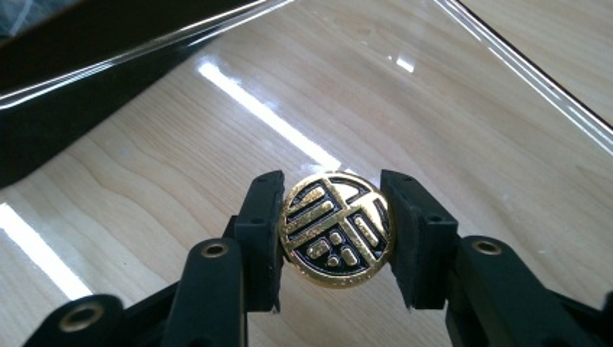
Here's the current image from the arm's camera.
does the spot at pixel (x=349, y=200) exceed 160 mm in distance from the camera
no
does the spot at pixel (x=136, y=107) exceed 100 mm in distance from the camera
yes
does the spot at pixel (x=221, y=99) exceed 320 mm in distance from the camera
no
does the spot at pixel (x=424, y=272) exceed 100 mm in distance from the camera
no
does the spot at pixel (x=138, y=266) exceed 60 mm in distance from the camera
yes
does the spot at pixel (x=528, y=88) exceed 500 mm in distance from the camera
no
